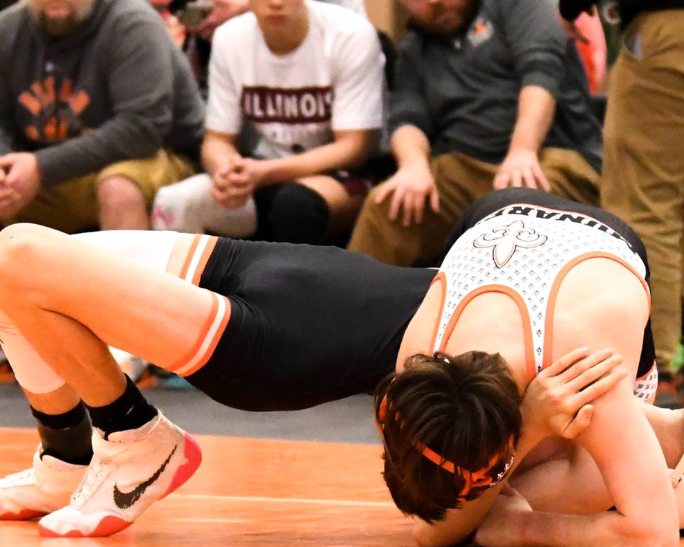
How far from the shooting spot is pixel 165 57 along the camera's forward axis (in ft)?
37.5

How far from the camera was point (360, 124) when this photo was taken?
11186 millimetres

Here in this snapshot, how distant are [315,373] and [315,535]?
0.36 m

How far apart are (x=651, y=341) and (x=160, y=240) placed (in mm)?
942

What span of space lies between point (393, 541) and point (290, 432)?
3.31 meters

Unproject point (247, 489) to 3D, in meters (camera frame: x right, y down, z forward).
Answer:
(-0.21, 0.48, 6.99)

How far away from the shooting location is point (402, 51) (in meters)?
11.1

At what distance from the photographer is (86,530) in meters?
5.69

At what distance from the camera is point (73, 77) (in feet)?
37.4

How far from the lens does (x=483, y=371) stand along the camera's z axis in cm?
486

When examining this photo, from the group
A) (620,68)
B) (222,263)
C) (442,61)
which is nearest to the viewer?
(222,263)

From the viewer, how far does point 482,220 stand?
5.76 m

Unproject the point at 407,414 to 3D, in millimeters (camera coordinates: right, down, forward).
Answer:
(100, 215, 4829)

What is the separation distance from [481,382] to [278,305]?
0.89 metres

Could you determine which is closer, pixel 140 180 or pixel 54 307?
pixel 54 307

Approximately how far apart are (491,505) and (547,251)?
52 cm

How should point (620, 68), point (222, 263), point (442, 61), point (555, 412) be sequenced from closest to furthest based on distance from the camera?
point (555, 412)
point (222, 263)
point (620, 68)
point (442, 61)

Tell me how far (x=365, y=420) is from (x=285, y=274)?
12.9 ft

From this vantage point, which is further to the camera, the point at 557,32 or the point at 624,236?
the point at 557,32

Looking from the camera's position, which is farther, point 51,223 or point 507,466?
point 51,223

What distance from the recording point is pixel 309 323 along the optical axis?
18.5 ft

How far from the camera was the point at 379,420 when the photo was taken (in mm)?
5032

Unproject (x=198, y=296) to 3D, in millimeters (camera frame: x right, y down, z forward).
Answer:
(-249, 39, 5473)
